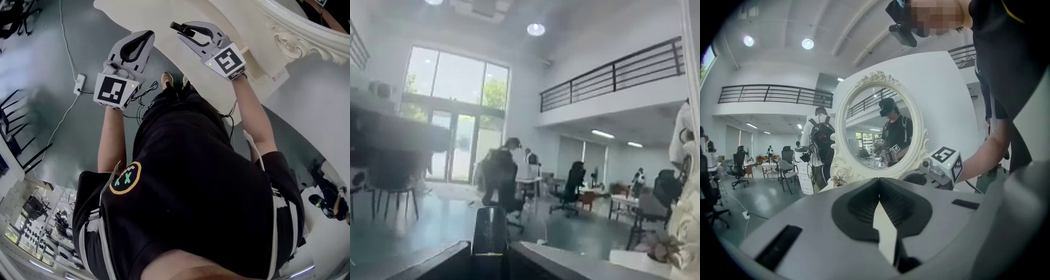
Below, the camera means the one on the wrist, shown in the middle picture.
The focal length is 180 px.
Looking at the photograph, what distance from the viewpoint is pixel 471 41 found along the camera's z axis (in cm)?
858.1

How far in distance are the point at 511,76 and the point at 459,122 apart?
372.3 cm

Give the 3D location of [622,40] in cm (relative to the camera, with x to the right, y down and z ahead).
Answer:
(377.2, -376.8, 622.4)

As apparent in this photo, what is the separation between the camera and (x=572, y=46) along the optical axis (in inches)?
333.77

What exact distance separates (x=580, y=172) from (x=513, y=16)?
7.175m

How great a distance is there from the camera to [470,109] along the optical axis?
8.960 m

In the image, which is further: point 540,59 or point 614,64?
point 540,59

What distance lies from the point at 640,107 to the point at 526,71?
6.308 m

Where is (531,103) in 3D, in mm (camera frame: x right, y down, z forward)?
(382, -2014, 10017)

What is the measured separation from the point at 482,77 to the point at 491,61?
3.227 ft

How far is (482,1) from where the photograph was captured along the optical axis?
654.7cm

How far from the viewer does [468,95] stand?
29.163 feet

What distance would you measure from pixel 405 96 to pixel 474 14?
16.346ft

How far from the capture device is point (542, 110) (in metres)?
10.127

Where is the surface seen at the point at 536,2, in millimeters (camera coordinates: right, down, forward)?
(636, -5737, 6741)

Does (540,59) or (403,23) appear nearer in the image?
(403,23)

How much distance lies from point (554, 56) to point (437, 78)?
6.337 metres

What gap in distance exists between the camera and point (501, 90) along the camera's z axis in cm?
964.1

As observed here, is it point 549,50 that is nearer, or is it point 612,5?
point 612,5

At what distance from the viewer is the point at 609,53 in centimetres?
671.8

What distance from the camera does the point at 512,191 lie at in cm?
364.3
